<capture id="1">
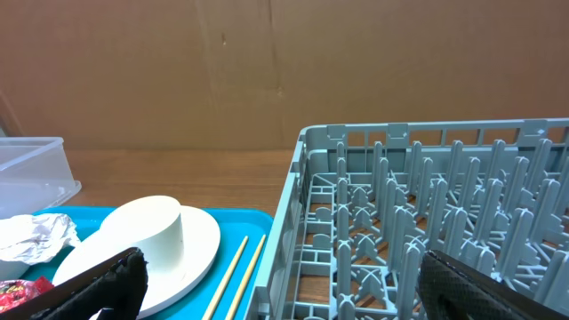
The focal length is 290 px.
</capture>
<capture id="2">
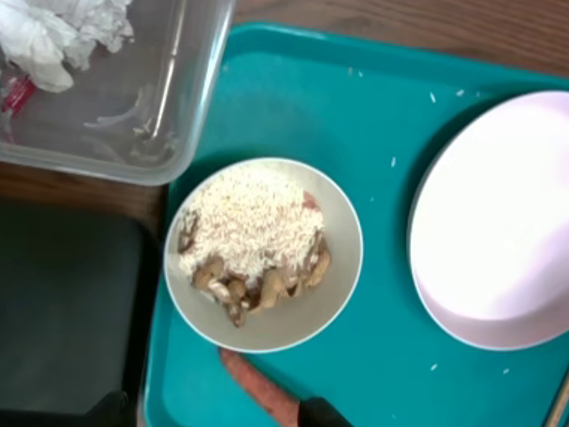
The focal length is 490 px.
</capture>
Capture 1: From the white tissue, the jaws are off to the right as seen in the photo.
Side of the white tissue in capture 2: left.
